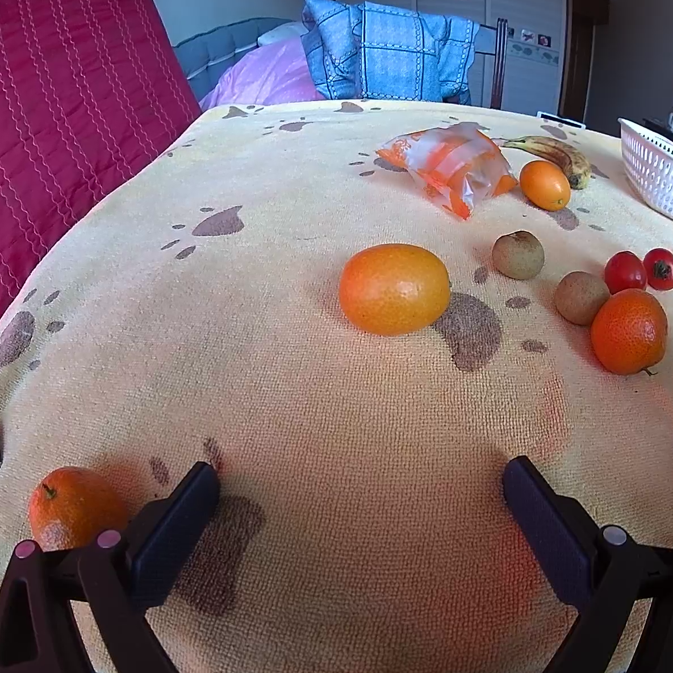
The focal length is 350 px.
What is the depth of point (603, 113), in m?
2.704
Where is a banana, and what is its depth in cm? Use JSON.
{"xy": [566, 156], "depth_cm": 26.3}
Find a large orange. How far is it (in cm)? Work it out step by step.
Location: (396, 289)
Edges: (339, 289), (450, 289)
Span in the image = 450 − 339 = 111 px
Physical span ≈ 4.4 cm
Distance = focal length × physical span ÷ span in the image = 350 × 4.4 ÷ 111 = 13.9 cm
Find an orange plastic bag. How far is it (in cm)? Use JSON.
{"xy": [459, 166], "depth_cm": 19.4}
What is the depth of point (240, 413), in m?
0.128
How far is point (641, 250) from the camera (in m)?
0.197
